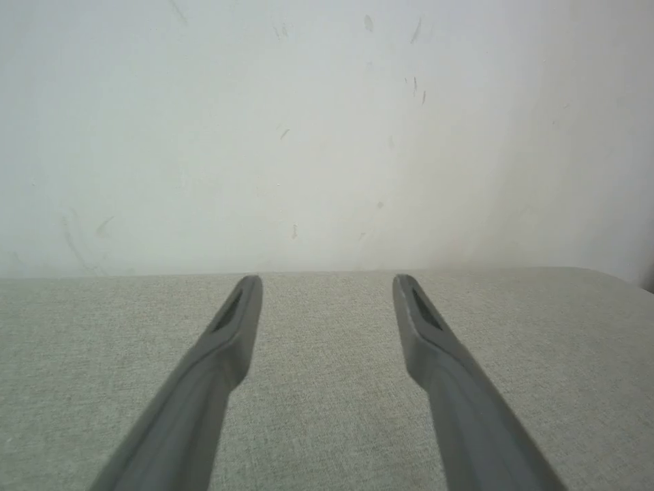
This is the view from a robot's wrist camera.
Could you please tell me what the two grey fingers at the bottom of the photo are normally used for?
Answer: Gripping and picking up objects.
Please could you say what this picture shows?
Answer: The picture shows an open, empty gripper in front of a bare grey fabric-like surface, with a marked, pale wall behind it.
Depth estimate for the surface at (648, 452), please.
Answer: 7.2 in
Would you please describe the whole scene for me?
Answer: Two grey gripper fingers reach in from the bottom of the view, held apart with nothing between them. Beyond them is a flat, grey fabric-like surface with no objects resting on it. A pale wall with scattered scuffs and marks fills the background.
